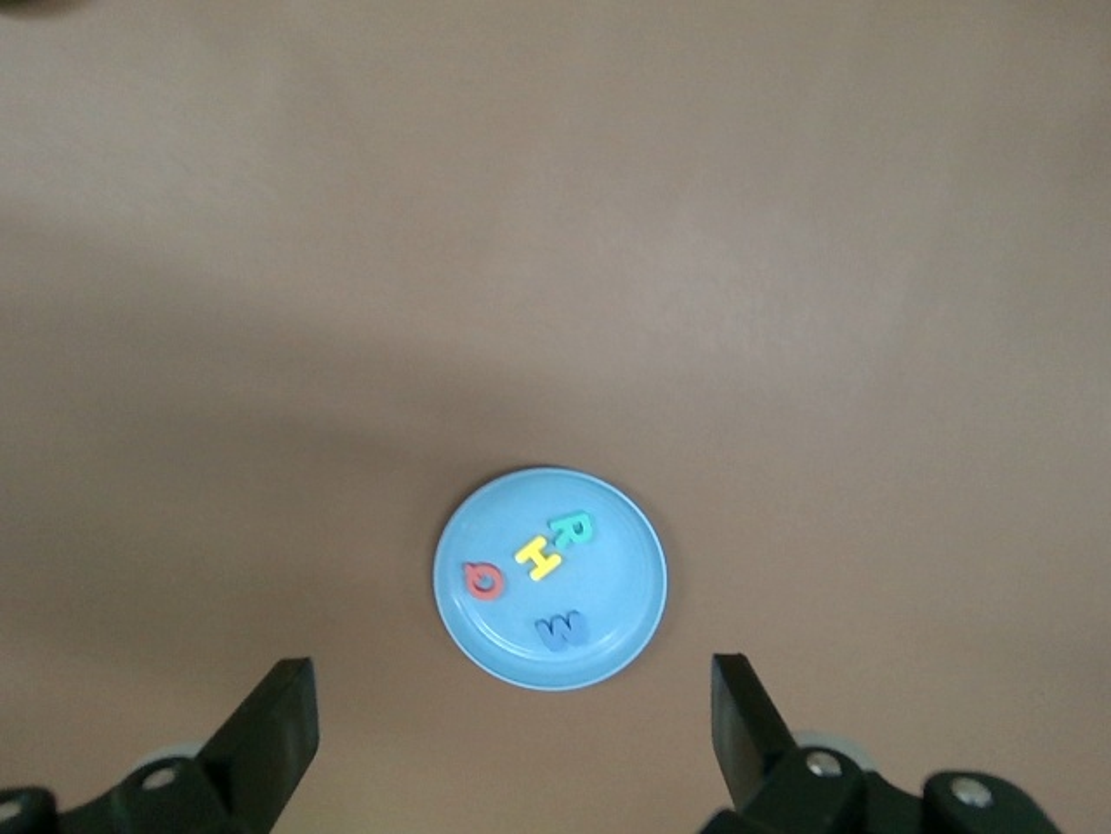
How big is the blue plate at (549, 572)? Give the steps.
Physical size ≈ 19.6 cm
Edges: (434, 579), (665, 579)
Apparent size = 665 - 434 = 231 px
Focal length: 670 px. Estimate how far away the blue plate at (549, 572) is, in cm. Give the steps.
Depth = focal length * physical size / apparent size = 670 * 19.6 / 231 = 56.8 cm
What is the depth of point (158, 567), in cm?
60.5
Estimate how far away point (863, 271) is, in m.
0.540
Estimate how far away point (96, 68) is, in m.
0.545
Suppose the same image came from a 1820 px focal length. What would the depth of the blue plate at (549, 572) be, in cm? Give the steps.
Depth = focal length * physical size / apparent size = 1820 * 19.6 / 231 = 154.4 cm
